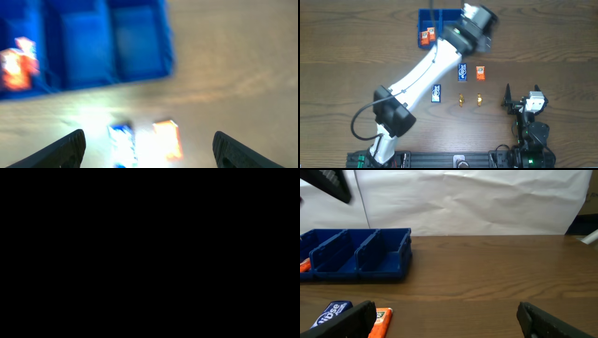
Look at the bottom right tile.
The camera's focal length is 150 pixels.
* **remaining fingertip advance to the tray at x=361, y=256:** 9.1 in
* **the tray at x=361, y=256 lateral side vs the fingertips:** left
